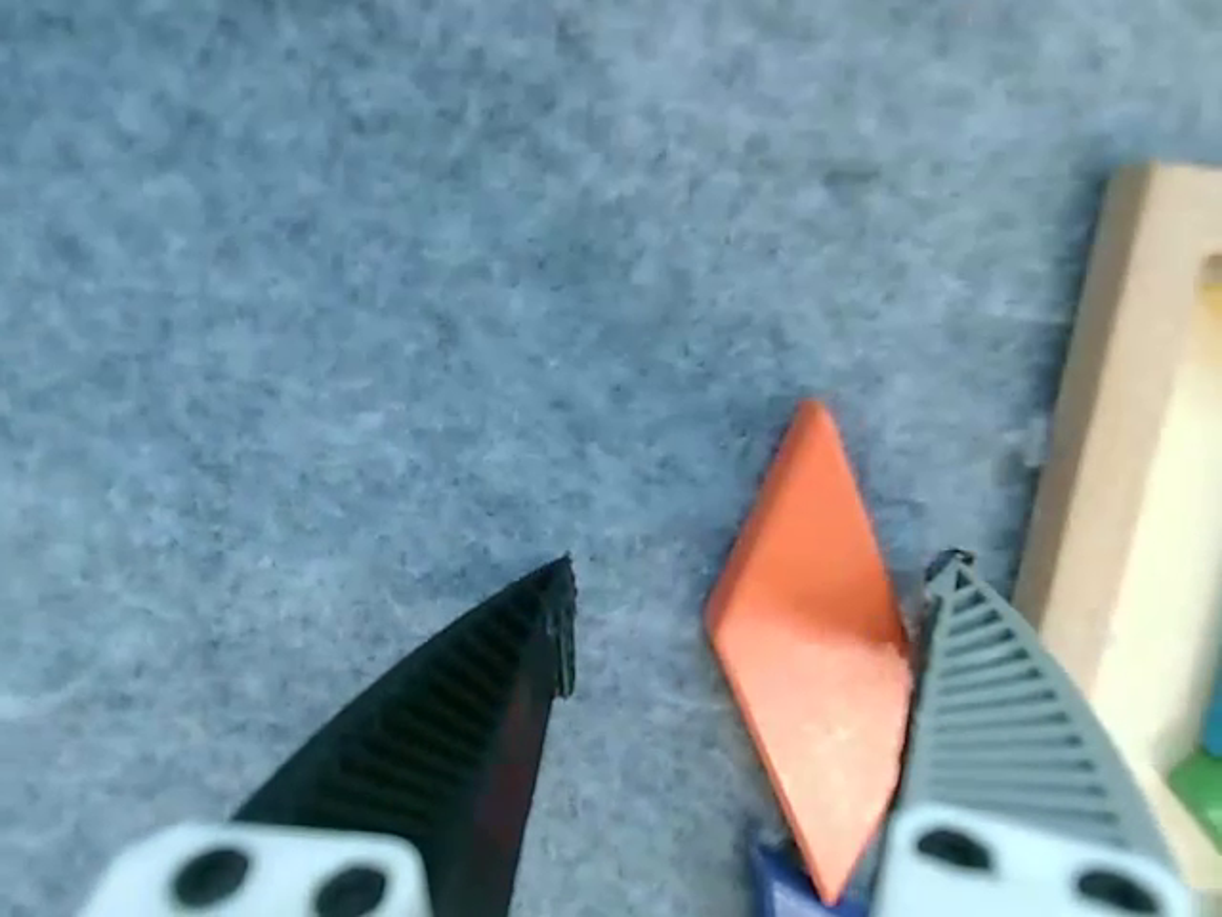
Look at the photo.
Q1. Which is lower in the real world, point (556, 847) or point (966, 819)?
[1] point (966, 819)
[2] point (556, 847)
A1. 2

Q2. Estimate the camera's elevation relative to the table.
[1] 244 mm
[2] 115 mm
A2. 2

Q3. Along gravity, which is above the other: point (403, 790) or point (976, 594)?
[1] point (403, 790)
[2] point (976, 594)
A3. 1

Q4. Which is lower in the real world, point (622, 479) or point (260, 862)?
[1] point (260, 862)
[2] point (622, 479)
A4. 2

